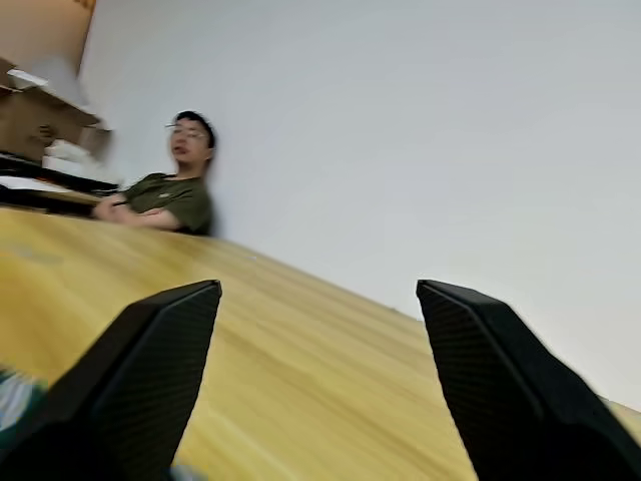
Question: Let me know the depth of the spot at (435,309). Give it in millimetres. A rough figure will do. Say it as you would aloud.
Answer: ninety millimetres

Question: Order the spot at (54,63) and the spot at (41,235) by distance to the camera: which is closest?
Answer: the spot at (41,235)

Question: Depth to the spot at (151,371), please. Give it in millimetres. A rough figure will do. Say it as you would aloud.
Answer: sixty-four millimetres

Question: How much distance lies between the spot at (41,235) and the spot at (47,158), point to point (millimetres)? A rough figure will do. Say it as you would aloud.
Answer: eight hundred ninety-four millimetres

